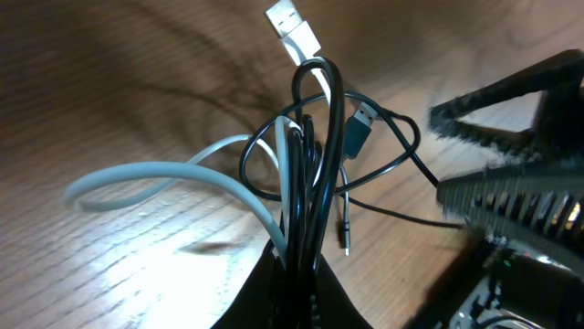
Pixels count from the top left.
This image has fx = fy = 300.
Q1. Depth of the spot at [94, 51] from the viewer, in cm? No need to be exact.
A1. 14

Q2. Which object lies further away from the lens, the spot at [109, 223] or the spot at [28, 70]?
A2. spot at [109, 223]

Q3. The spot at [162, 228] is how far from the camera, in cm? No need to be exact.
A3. 17

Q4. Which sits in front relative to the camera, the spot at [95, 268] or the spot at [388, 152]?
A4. spot at [95, 268]

